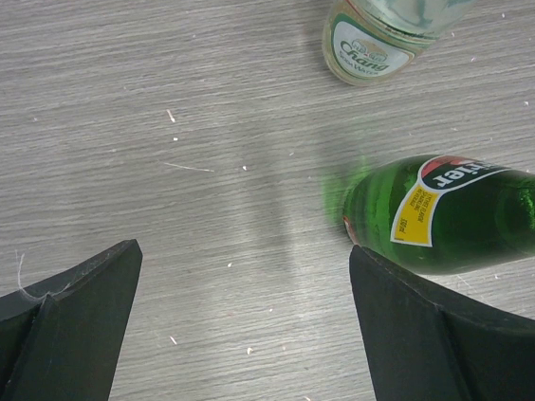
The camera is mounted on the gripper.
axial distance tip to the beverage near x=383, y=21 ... 10.8 centimeters
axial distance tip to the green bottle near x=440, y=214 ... 1.5 centimeters
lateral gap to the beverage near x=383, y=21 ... right 6.9 centimeters
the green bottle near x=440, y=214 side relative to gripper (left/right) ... right
